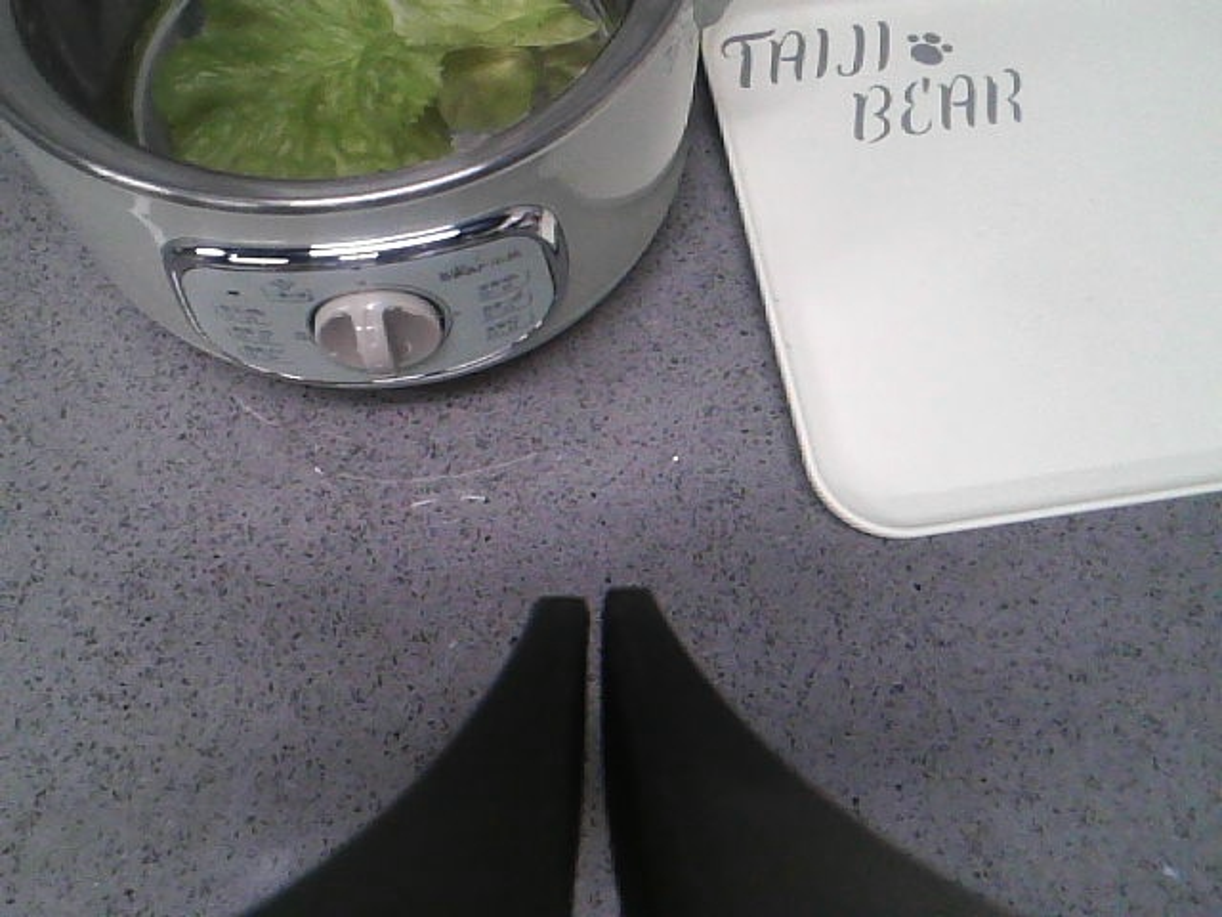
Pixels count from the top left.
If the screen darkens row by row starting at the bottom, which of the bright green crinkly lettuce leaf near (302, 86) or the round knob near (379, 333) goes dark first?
The round knob

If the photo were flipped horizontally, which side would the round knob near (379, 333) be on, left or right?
Right

